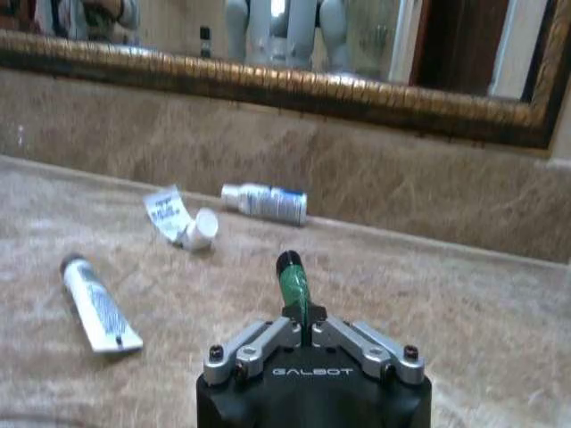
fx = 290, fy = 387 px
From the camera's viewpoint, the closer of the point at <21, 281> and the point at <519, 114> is the point at <21, 281>.
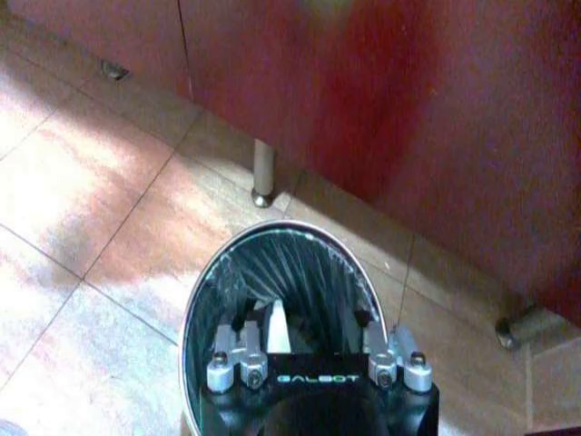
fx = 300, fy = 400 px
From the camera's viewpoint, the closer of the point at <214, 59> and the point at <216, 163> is the point at <214, 59>.
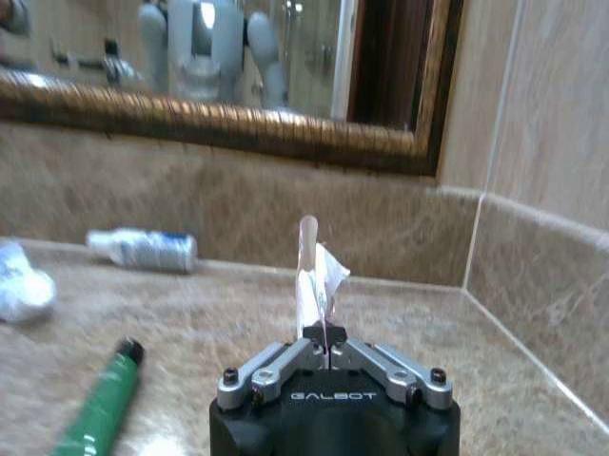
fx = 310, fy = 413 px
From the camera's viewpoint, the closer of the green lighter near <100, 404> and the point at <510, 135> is the green lighter near <100, 404>.
